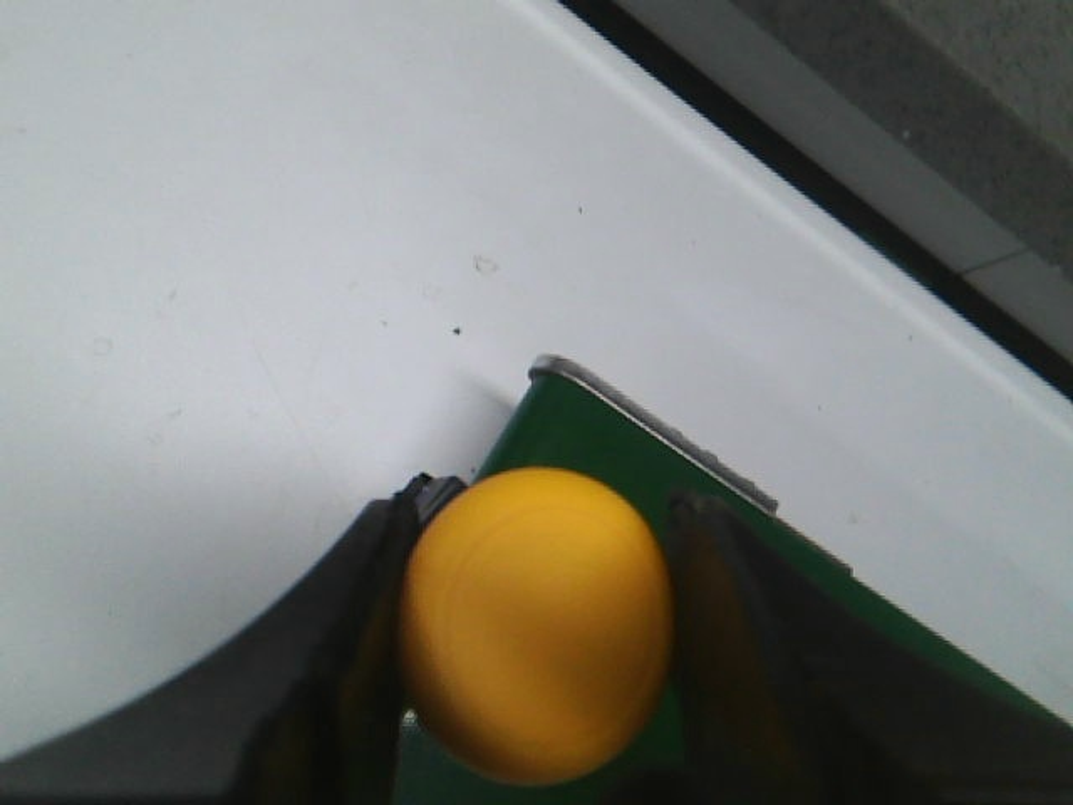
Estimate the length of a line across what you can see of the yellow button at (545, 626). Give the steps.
Actual size ~ 3.6 cm
Opposite edges: (401, 626), (671, 626)
Size in pixels = 671 - 401 = 270 px
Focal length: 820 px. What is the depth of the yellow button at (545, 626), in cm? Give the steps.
Distance = focal length * actual size / size in pixels = 820 * 3.6 / 270 = 10.9 cm
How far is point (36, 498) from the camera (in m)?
0.24
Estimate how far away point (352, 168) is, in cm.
29.0
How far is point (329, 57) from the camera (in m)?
0.30
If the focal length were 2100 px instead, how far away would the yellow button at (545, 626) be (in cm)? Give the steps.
Distance = focal length * actual size / size in pixels = 2100 * 3.6 / 270 = 28.0 cm
